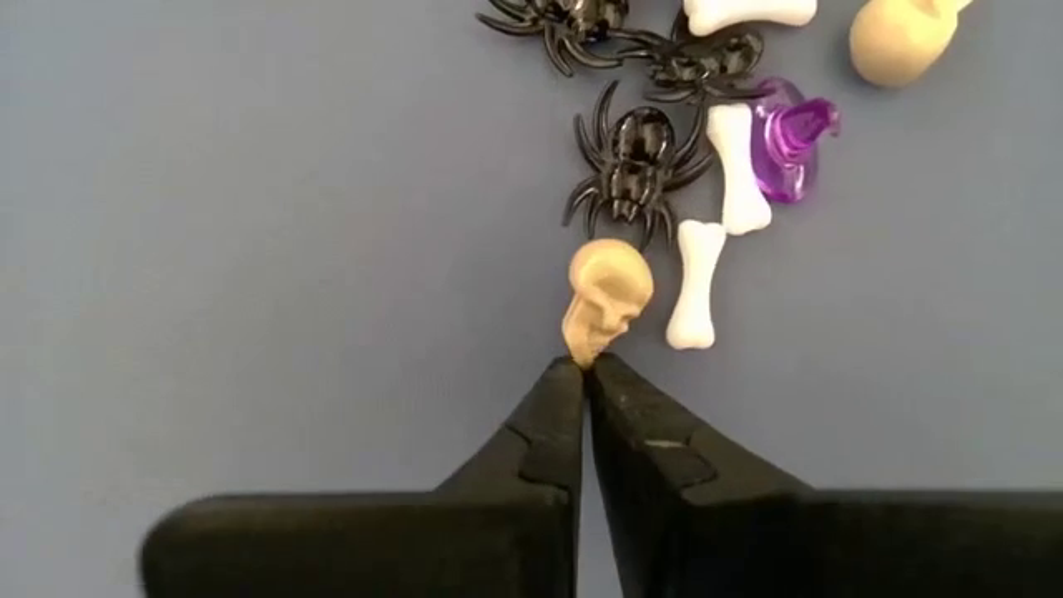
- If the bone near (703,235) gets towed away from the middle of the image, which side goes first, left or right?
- Right.
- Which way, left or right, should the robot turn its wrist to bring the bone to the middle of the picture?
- Right.
